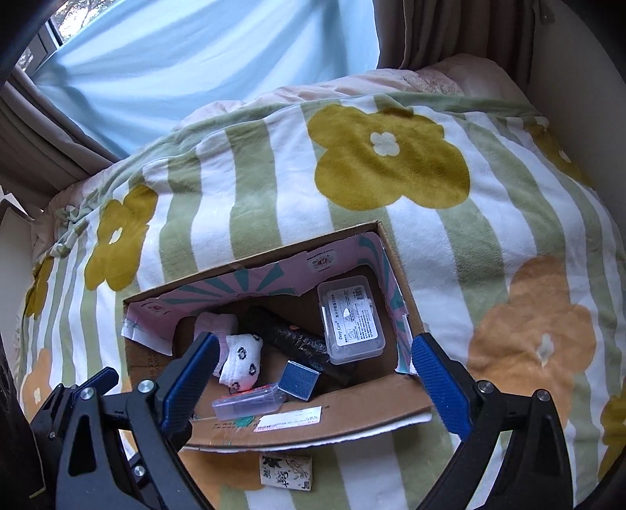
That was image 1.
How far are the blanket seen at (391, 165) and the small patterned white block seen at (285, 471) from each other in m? 0.434
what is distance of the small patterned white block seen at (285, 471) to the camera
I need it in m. 0.206
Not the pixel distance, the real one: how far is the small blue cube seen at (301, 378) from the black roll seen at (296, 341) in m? 0.043
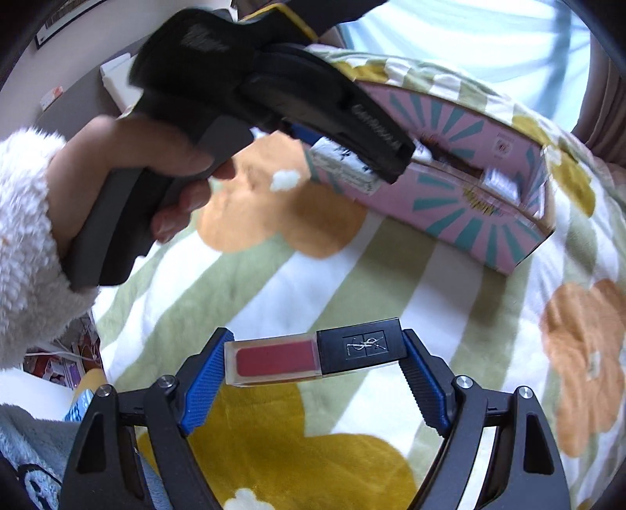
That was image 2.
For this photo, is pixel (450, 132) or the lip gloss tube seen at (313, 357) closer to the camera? lip gloss tube seen at (313, 357)
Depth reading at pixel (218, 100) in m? 0.061
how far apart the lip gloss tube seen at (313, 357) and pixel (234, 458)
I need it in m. 0.151
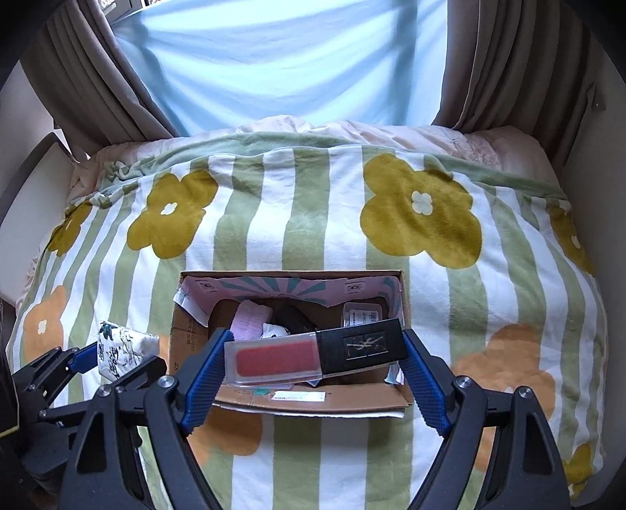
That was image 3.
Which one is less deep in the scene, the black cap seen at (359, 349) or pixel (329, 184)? black cap seen at (359, 349)
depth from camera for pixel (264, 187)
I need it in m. 0.483
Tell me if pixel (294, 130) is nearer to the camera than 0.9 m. Yes
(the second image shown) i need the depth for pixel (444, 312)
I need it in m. 0.223
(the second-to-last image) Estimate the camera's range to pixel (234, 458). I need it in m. 0.147
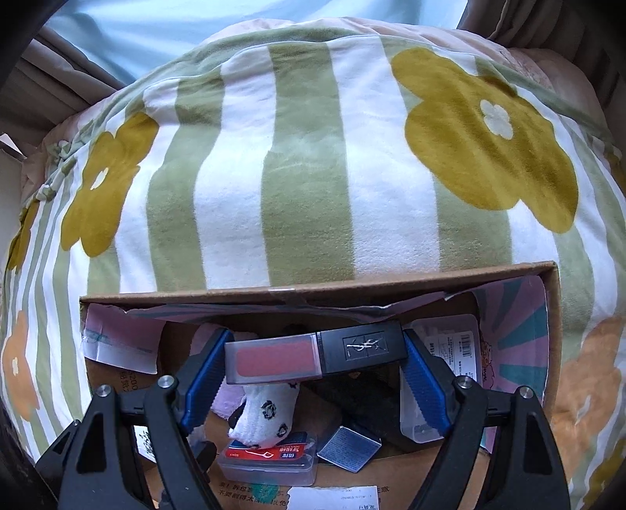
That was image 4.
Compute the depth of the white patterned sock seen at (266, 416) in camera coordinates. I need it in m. 0.143
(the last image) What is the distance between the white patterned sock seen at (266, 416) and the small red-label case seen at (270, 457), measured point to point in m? 0.040
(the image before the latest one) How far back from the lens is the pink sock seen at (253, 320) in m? 0.347
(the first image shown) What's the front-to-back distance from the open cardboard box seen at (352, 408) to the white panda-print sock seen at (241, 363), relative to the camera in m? 0.053
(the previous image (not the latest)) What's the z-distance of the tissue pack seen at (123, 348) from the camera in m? 0.120
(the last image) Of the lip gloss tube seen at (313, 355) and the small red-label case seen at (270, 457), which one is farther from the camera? small red-label case
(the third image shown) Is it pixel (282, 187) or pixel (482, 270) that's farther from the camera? pixel (282, 187)
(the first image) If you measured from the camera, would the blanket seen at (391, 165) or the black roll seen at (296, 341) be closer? black roll
